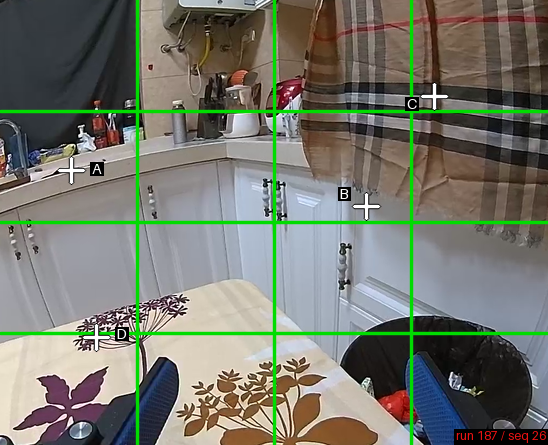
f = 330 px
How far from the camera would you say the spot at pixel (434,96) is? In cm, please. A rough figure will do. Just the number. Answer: 44
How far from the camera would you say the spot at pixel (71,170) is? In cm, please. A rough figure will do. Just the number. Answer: 92
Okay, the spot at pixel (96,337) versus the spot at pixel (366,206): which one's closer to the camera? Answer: spot at pixel (96,337)
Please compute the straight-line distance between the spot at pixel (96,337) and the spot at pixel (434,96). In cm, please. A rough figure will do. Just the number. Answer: 59
